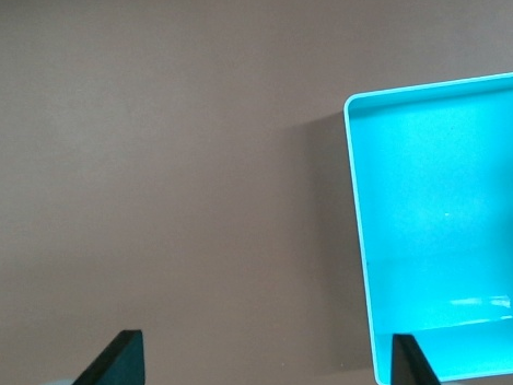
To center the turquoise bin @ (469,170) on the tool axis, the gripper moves 0.23m to the right and 0.04m up.
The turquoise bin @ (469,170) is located 0.44m from the end effector's fingertips.
